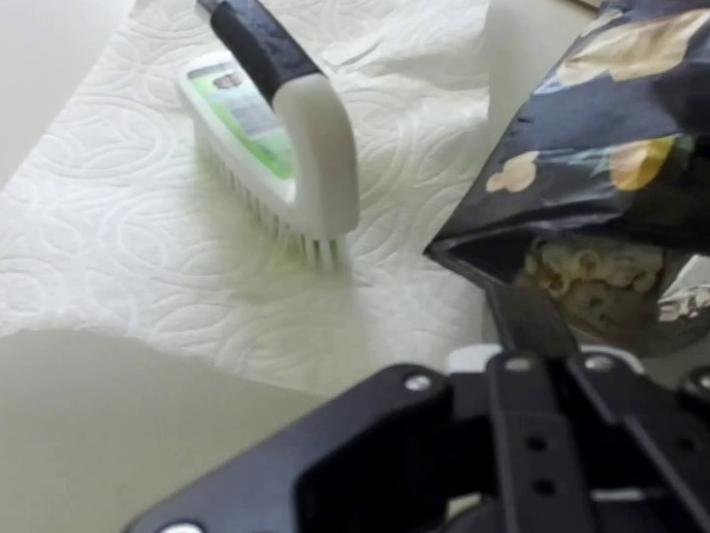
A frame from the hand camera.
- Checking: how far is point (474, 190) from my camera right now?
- 22.8 centimetres
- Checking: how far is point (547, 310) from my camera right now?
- 15.1 centimetres
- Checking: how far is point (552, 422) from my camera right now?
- 10.1 centimetres
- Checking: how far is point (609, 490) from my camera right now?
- 10.5 centimetres
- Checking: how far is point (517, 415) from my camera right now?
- 10.5 centimetres
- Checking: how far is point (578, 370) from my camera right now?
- 12.4 centimetres
